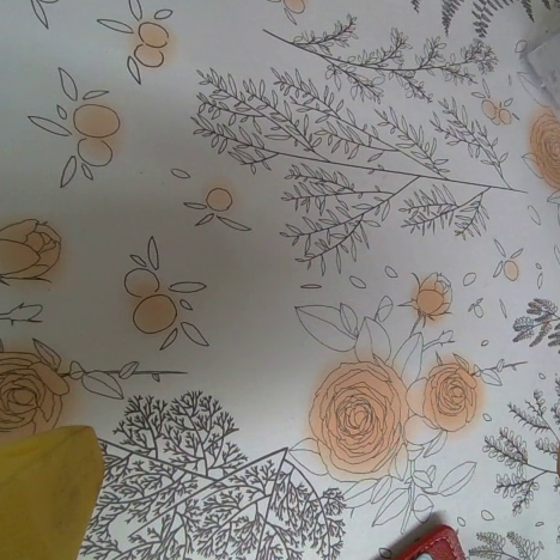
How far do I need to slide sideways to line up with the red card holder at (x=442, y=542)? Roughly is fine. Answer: 40 millimetres to the right
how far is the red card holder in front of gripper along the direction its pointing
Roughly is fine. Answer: 36 millimetres
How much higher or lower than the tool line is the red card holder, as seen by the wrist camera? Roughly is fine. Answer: 85 millimetres down
